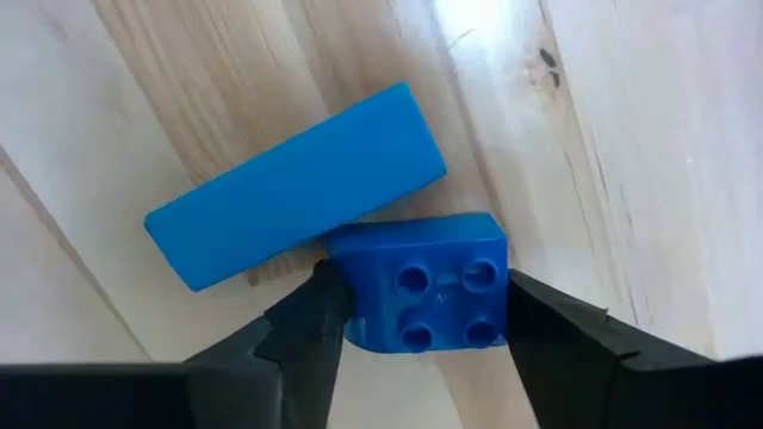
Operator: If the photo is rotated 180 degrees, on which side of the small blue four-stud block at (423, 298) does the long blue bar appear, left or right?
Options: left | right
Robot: right
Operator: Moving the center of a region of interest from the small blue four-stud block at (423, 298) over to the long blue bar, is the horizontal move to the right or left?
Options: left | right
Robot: left
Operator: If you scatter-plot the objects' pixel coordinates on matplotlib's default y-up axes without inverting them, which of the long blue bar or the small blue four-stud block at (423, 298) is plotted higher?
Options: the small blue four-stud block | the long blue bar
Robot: the small blue four-stud block
